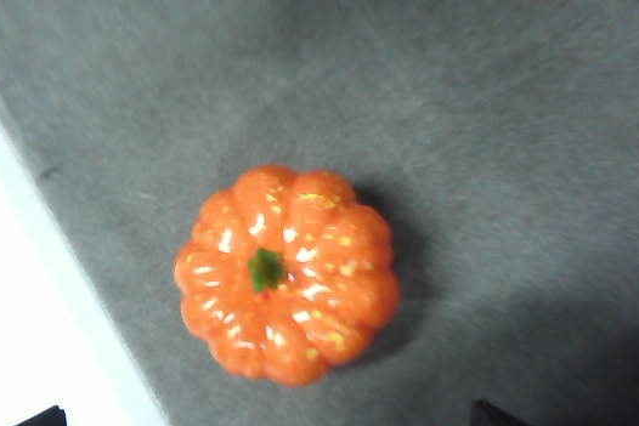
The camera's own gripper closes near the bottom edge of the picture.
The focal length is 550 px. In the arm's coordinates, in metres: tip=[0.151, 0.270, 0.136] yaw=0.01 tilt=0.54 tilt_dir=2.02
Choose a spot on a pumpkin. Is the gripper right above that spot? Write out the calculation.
Pumpkin: pixel (284, 273)
Spot straight below the gripper: (331, 389)
Error right in the picture ≈ -0.011 m
Error up in the picture ≈ 0.042 m
Picture right, in the arm's axes = (cos(yaw), sin(yaw)) = (cos(0.01), sin(0.01)) = (1.000, 0.010)
Picture up, in the arm's axes = (-sin(yaw), cos(yaw)) = (-0.010, 1.000)
Move = error right × picture right + error up × picture up = -0.011 × (1.000, 0.010) + 0.042 × (-0.010, 1.000) = (-0.011, 0.042) m
Goal = tip + move = (0.151, 0.270) + (-0.011, 0.042) = (0.140, 0.312) m
Length of the move = √((-0.011)² + 0.042²) = 0.043 m
Lined up (within 0.02 m)? 0.043 ≥ 0.02, so no
